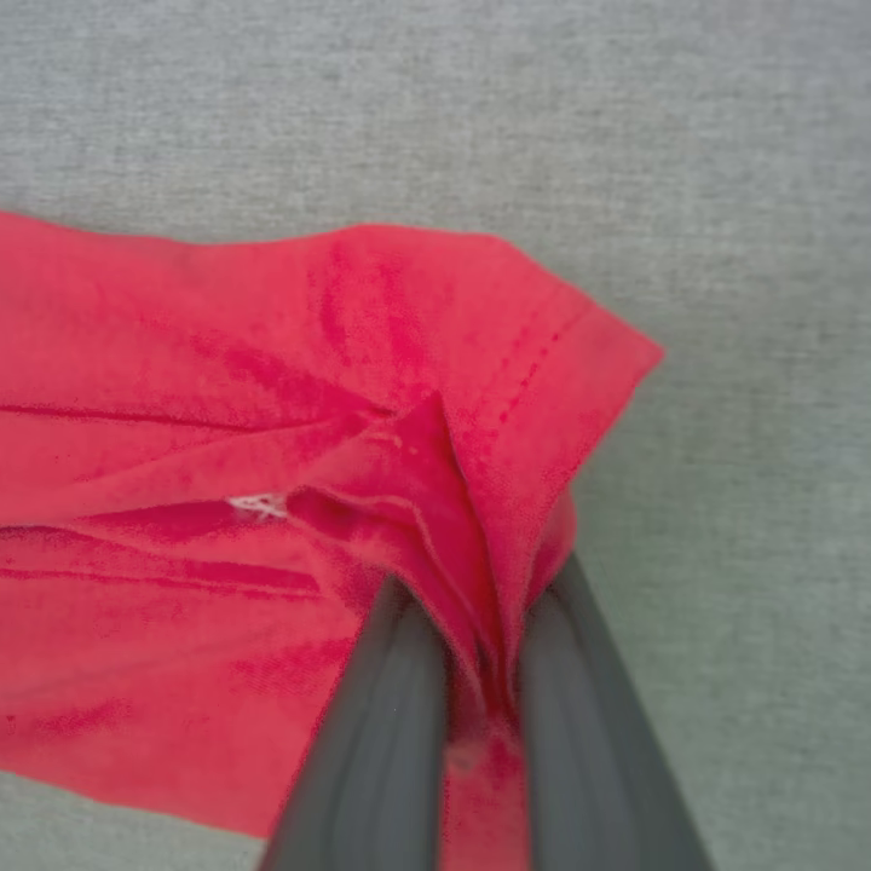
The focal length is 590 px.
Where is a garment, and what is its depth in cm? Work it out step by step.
Location: (90, 451)
Endpoints: (94, 796), (187, 244)
Apparent size = sqrt((187 - 94)^2 + (796 - 244)^2) = 560 px
Real size: about 13.3 cm
Distance from the camera = focal length * real size / apparent size = 590 * 13.3 / 560 = 14.0 cm
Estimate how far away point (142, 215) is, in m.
0.132
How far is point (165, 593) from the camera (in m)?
0.135
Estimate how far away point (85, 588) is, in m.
0.138
